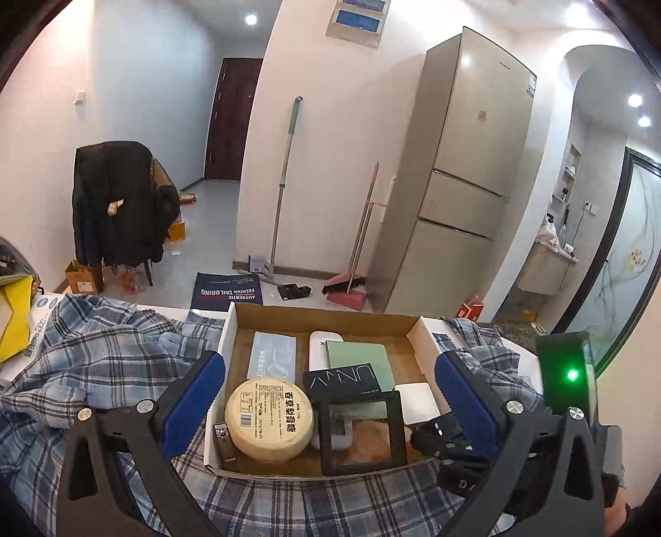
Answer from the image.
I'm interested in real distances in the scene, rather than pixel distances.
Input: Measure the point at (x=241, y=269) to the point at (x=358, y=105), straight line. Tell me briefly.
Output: Roughly 1.32 m in a straight line.
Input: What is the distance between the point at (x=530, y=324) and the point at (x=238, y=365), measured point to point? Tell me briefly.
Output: They're about 2.75 m apart.
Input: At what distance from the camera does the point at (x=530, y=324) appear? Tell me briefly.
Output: Looks like 1.96 m.
